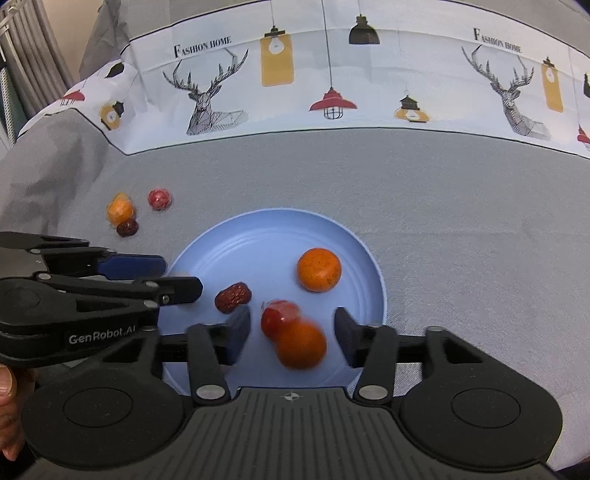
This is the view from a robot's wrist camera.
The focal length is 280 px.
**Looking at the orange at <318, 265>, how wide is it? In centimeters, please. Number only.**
3.7

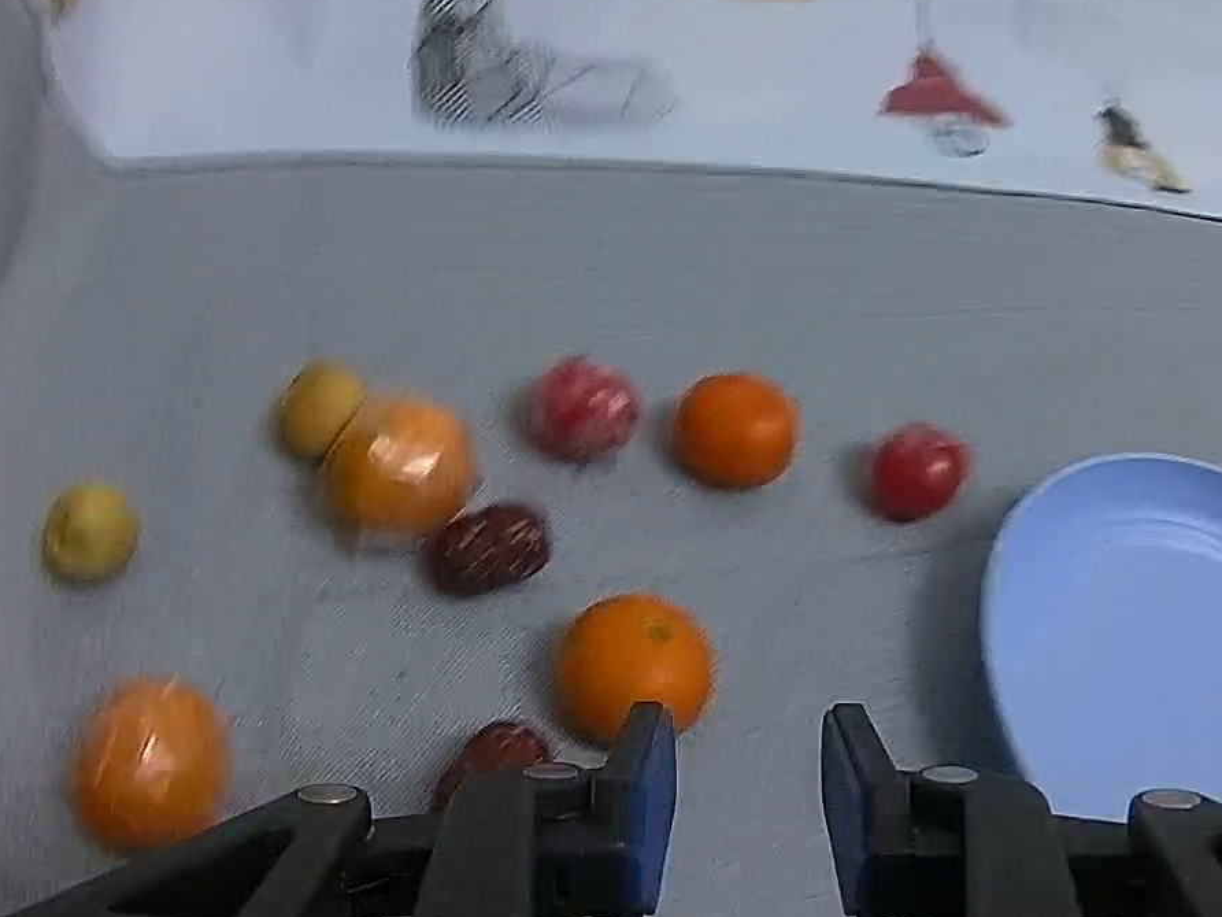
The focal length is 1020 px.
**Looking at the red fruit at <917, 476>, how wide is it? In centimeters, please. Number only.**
2.9

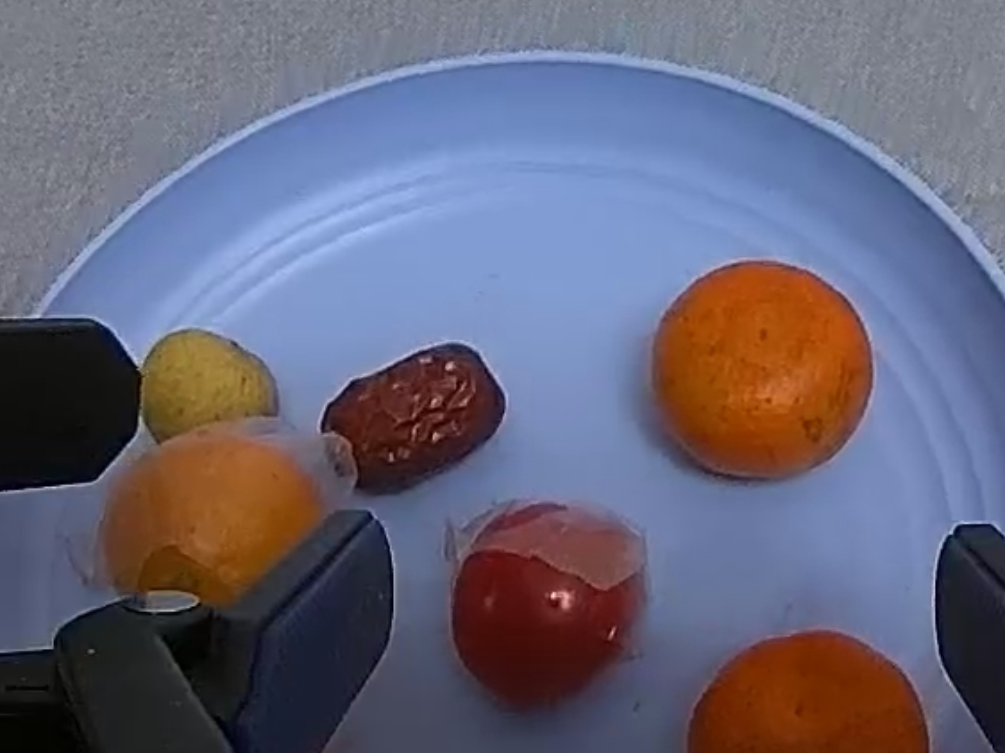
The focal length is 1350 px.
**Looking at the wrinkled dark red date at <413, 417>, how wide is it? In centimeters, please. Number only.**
2.8

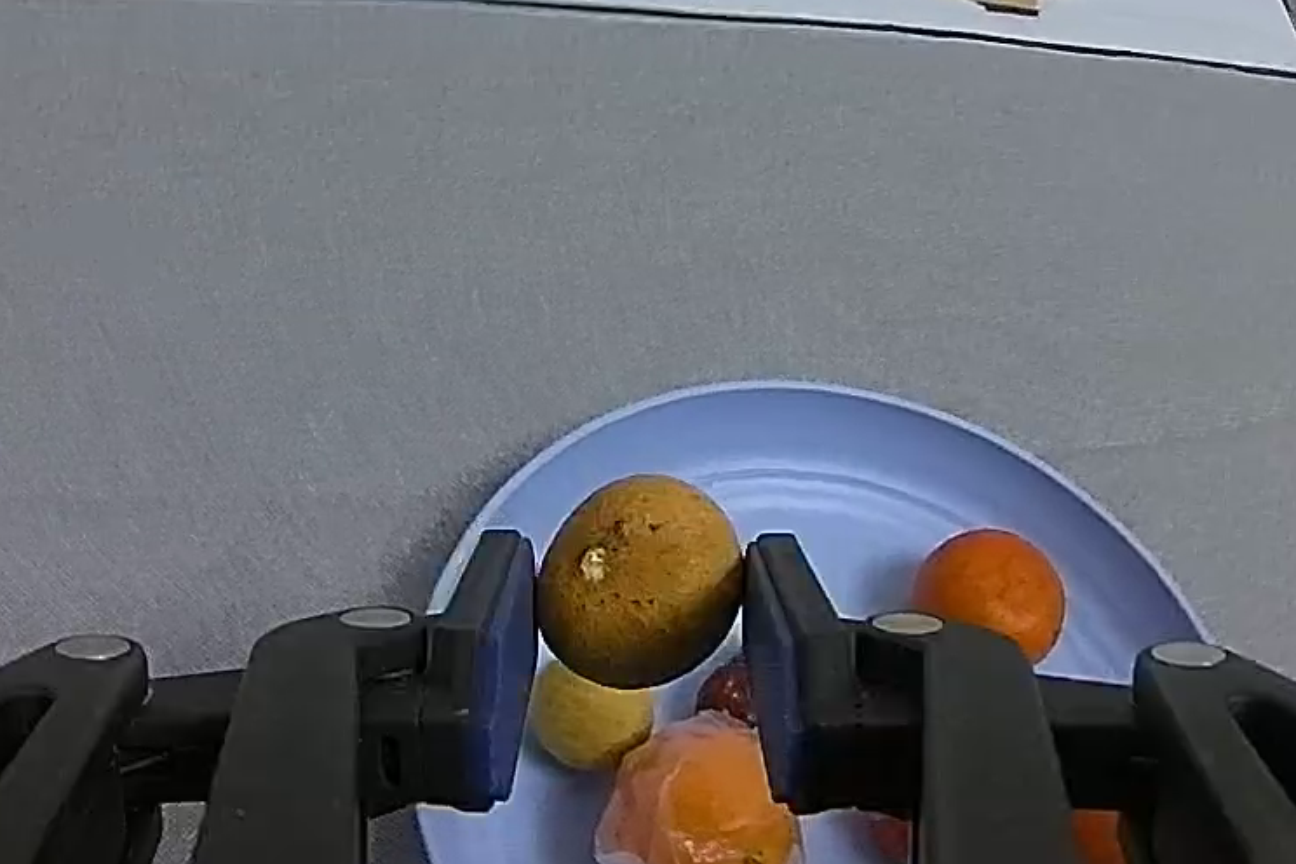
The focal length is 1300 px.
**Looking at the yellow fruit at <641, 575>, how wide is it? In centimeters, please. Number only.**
2.2

